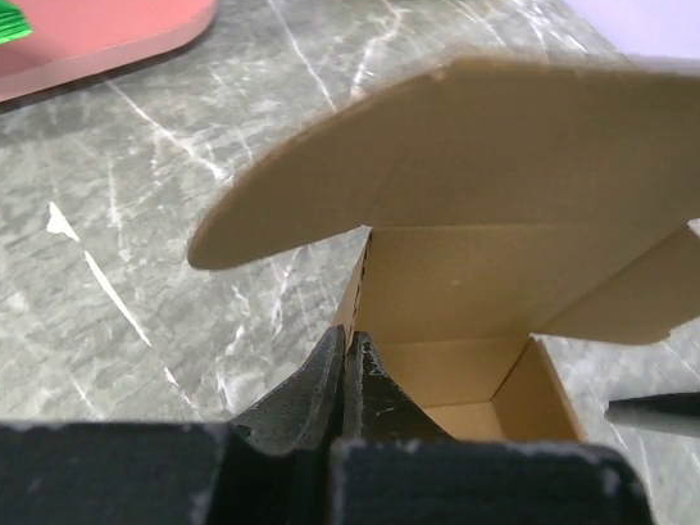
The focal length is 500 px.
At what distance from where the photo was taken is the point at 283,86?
1.248 feet

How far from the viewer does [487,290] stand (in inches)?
6.94

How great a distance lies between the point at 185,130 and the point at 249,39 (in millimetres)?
113

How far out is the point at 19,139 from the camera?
0.295 m

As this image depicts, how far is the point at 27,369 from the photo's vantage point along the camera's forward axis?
0.232 m

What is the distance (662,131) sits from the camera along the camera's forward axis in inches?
3.55

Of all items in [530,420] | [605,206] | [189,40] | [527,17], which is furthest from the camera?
[527,17]

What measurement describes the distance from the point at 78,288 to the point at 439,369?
7.30 inches

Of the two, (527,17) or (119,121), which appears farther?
(527,17)

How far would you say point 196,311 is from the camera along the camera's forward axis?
0.269 m

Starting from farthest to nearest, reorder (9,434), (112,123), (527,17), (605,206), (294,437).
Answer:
(527,17), (112,123), (605,206), (294,437), (9,434)

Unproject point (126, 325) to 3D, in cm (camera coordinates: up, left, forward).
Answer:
(-3.2, 11.2, 25.5)

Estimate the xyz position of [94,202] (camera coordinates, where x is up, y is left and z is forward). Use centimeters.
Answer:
(3.4, 14.3, 28.7)

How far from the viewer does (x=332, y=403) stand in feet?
0.296

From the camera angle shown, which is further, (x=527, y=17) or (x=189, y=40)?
(x=527, y=17)

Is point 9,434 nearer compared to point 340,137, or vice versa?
point 9,434

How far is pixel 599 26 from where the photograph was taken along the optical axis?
1.950ft

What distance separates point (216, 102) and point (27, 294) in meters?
0.176

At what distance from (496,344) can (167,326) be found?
0.542ft

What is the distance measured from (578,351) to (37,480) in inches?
13.40

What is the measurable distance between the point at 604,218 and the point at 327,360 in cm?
8.1

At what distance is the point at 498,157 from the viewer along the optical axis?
94mm

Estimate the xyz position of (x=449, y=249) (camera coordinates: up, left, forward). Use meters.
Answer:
(0.004, -0.028, 0.142)
